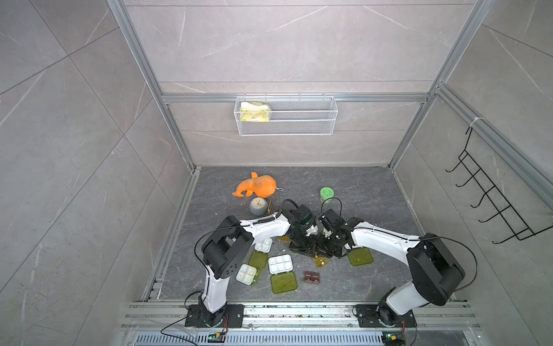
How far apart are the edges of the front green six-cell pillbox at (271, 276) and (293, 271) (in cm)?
9.0
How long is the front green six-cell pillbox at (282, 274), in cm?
14.3
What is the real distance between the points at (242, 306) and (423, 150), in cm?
106.6
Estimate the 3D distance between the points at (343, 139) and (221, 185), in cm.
70.1
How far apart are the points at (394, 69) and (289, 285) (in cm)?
97.2
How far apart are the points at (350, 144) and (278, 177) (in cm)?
43.4
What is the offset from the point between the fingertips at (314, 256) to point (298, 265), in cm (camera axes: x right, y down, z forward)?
-6.1, 4.5, 1.9
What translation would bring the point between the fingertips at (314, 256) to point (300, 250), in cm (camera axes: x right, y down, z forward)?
-5.8, -3.9, -5.3
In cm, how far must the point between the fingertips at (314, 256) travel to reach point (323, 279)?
9.6
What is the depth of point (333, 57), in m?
0.819
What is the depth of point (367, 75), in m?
0.879
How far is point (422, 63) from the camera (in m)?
0.845
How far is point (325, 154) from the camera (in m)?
1.210
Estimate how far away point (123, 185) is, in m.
0.740
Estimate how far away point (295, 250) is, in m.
0.808
